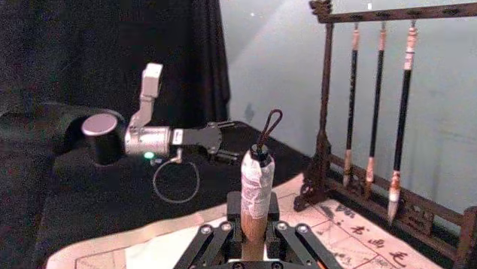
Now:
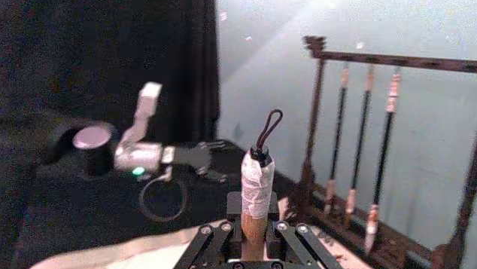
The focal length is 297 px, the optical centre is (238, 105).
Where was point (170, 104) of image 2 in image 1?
[179, 88]
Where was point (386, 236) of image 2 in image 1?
[410, 202]
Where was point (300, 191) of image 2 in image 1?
[316, 165]
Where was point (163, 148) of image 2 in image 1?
[172, 130]
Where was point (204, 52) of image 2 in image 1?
[208, 31]
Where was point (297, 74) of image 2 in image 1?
[305, 43]
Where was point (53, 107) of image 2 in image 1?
[64, 100]
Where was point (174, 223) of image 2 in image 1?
[189, 205]
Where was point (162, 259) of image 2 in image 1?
[178, 241]
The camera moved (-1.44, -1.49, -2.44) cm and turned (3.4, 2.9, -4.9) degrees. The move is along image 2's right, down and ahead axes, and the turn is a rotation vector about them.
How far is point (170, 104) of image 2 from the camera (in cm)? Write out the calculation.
Match in image 1: (179, 88)
Lens distortion: small
Corrected for the turn = (179, 88) rotated by (-3.4, -2.9, 4.9) degrees = (164, 100)
Disparity in x = 164 - 170 = -6 px, too small to triangulate
Depth by eye ≈ 114.8 cm
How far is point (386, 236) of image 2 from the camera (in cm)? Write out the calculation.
Match in image 1: (410, 202)
Lens distortion: small
Corrected for the turn = (410, 202) rotated by (-3.4, -2.9, 4.9) degrees = (385, 233)
Disparity in y = 233 - 236 = -3 px, too small to triangulate
Depth by eye ≈ 42.0 cm
